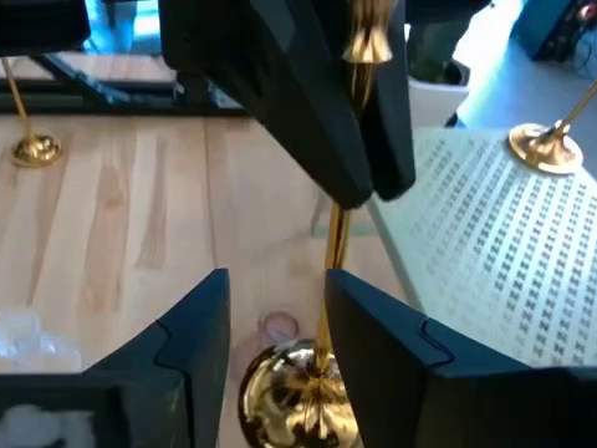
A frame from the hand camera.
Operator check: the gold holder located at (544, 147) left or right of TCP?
right
